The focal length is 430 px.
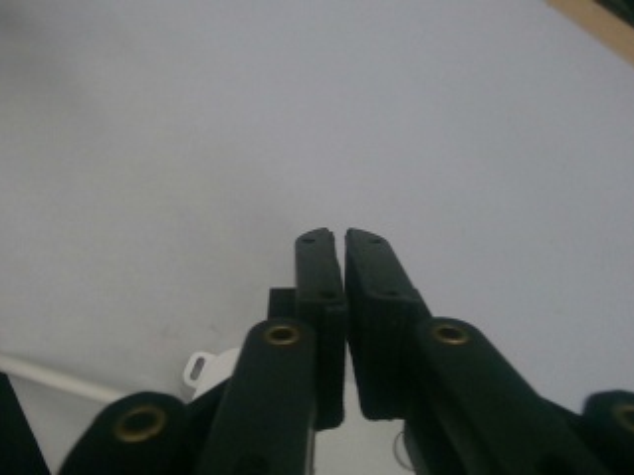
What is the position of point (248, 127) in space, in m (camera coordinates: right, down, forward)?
(-0.044, -0.071, 0.275)

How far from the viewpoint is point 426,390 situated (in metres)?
0.065

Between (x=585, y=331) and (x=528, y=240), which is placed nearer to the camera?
(x=585, y=331)

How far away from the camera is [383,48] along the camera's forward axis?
1.119 ft

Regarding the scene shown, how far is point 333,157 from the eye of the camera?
276mm

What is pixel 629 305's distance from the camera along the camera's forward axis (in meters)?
0.265

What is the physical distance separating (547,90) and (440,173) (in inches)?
5.70

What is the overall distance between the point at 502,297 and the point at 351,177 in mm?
112

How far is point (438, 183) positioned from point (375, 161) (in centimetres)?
4.3

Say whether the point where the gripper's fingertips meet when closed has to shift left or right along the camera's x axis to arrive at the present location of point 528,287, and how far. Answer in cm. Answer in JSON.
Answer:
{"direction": "right", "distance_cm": 12.0}

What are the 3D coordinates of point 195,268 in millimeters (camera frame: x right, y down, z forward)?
(-64, 16, 221)

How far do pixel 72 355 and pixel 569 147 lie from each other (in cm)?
34.7

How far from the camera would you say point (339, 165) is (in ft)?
0.899

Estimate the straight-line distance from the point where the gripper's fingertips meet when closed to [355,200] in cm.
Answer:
15.4

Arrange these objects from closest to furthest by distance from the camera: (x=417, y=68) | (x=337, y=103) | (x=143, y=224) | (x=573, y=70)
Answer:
(x=143, y=224), (x=337, y=103), (x=417, y=68), (x=573, y=70)

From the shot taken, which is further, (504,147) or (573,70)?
(573,70)

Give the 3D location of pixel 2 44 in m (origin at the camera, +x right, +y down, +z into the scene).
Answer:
(-0.207, -0.128, 0.270)

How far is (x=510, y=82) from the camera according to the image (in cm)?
35.0

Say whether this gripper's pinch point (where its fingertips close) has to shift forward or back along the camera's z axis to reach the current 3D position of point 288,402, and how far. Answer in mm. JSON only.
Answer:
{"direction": "back", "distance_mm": 57}

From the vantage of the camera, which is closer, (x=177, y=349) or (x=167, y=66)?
(x=177, y=349)

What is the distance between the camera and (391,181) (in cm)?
27.6

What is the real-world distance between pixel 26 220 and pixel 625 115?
0.431 meters

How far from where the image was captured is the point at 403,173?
0.281 metres

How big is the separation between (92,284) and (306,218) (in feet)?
0.388

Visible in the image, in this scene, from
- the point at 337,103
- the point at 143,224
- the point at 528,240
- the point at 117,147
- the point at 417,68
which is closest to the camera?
the point at 143,224

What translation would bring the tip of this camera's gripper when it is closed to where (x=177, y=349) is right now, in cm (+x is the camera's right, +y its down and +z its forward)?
(-6.8, 4.6, 8.7)

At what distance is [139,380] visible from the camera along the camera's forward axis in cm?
19.0
